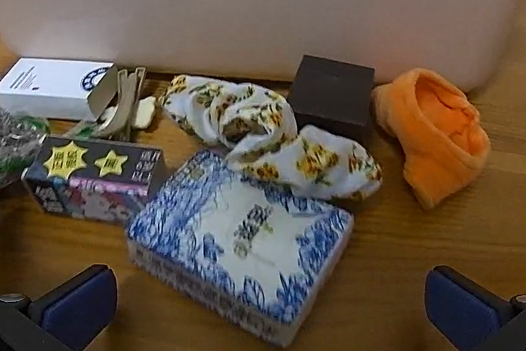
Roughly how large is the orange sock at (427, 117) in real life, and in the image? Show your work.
Real size ≈ 5.4 cm
Endpoints: (405, 72), (463, 189)
Size in the image = √((463 - 405)² + (189 - 72)²) = 131 px
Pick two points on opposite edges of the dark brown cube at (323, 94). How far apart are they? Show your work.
Real size ≈ 3.4 cm
Endpoints: (290, 86), (372, 108)
Size in the image = √((372 - 290)² + (108 - 86)²) = 85 px
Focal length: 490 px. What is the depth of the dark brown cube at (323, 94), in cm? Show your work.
Distance from the camera = focal length · real size / size in the image = 490 · 3.4 / 85 = 19.6 cm
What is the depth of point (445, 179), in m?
0.18
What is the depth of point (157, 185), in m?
0.17
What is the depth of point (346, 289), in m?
0.17
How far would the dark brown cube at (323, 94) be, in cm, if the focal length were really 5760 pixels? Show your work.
Distance from the camera = focal length · real size / size in the image = 5760 · 3.4 / 85 = 230.4 cm
